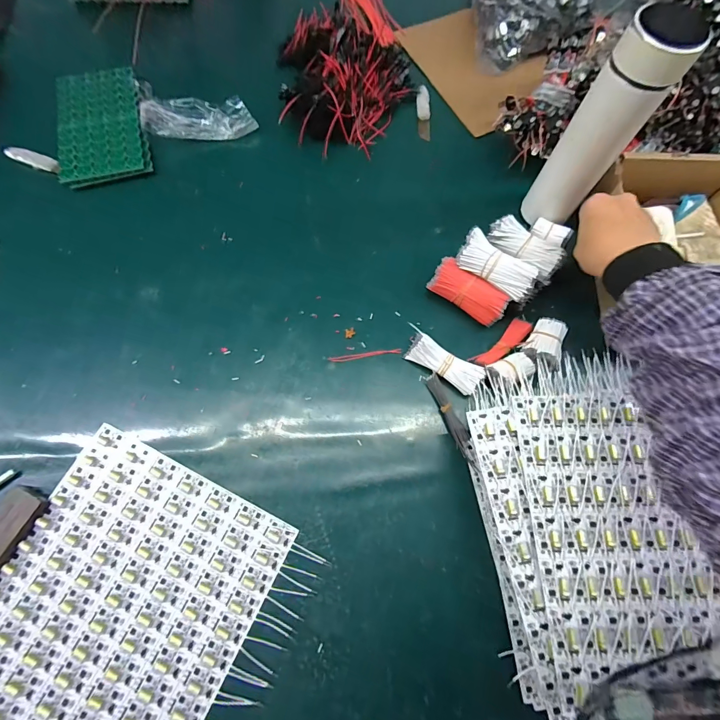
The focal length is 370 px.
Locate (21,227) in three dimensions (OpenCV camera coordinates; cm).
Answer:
(-43.1, -16.8, 46.6)

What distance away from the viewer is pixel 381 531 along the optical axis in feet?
1.238

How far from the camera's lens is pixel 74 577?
1.153 feet

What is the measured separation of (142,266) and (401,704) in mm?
548

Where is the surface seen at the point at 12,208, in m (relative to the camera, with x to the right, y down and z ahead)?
(-0.446, -0.194, 0.469)

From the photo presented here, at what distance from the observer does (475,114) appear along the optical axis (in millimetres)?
566

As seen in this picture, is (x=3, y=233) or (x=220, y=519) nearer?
(x=220, y=519)

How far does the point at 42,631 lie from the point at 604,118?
0.721 meters

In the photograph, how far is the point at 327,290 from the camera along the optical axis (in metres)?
0.471

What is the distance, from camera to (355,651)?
33.9cm

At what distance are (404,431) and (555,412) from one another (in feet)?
0.508

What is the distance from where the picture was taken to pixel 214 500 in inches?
14.95

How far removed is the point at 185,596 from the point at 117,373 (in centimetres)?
25.0

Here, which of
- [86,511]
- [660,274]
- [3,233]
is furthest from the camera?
[3,233]

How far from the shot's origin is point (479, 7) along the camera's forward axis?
0.582 m

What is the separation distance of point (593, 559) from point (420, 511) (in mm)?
153

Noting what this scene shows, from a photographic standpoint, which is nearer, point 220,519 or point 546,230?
point 220,519

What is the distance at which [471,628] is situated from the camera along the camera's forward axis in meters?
0.347

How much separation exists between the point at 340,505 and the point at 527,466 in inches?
7.44

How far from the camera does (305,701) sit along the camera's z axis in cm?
32.6

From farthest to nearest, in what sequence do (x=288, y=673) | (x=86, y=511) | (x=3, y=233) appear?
(x=3, y=233)
(x=86, y=511)
(x=288, y=673)

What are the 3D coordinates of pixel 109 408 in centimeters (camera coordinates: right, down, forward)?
(-27.7, 5.4, 40.4)

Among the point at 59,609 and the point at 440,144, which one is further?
the point at 440,144
